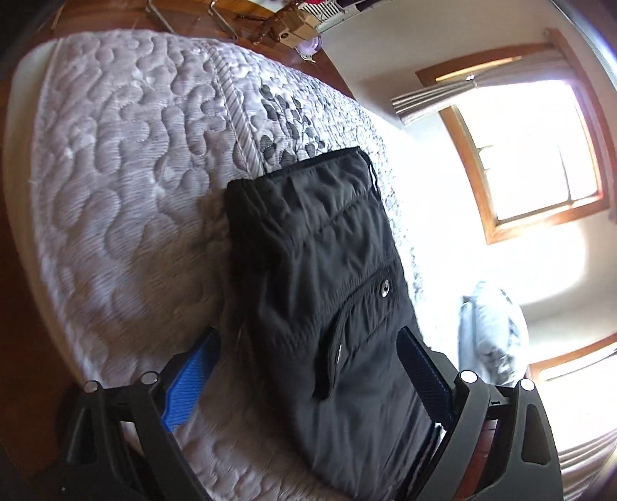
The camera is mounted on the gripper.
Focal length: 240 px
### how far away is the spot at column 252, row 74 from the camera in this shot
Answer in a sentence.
I'd estimate 20.1 cm.

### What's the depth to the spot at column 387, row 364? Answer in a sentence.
The depth is 21.3 cm.

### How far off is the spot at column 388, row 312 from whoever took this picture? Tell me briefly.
Close to 21.5 cm.

